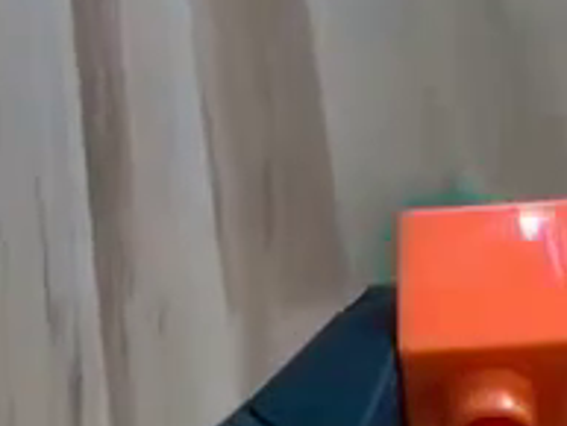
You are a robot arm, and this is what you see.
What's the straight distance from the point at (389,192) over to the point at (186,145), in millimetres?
76 millimetres.
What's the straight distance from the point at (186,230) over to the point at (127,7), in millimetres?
89 millimetres.
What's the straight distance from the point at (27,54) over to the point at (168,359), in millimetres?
126 millimetres.
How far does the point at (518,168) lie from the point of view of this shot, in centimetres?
33.6 centimetres.
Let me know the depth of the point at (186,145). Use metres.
0.357 metres.
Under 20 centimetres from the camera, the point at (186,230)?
No.
